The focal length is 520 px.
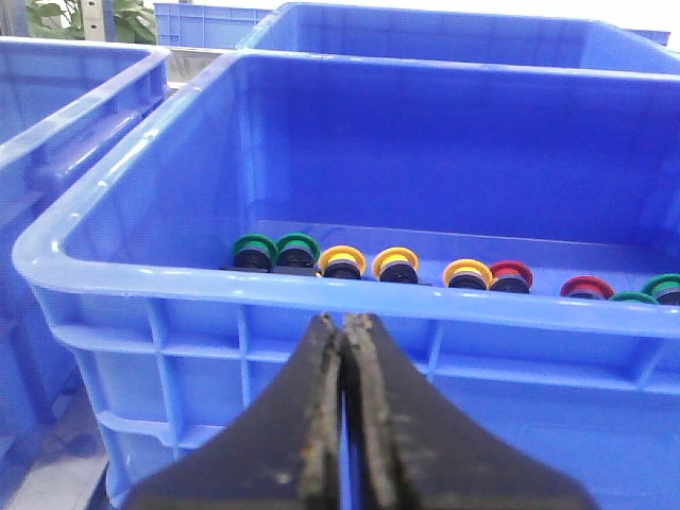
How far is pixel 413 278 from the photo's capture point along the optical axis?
395 mm

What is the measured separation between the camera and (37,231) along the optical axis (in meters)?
0.190

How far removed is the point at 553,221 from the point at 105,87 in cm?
38.5

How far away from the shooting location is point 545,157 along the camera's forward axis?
0.453m

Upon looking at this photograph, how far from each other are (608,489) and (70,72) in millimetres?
453

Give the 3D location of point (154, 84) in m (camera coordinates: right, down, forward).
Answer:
(-0.138, -0.111, 0.391)

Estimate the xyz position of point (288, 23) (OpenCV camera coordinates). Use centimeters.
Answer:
(-6.3, -25.5, 64.0)

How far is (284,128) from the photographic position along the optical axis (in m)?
0.449

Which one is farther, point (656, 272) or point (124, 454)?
point (656, 272)

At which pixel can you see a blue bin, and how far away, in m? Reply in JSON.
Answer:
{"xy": [271, 327], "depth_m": 0.180}

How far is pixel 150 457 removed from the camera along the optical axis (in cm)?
22.8

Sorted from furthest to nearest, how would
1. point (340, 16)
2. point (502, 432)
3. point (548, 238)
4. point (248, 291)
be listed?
point (340, 16), point (548, 238), point (502, 432), point (248, 291)

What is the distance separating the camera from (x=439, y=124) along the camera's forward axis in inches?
17.38

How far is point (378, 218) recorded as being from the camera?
1.615ft

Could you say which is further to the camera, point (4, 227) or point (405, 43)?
point (405, 43)

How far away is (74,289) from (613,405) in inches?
7.54

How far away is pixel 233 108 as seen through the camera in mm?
409

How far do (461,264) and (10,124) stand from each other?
394mm
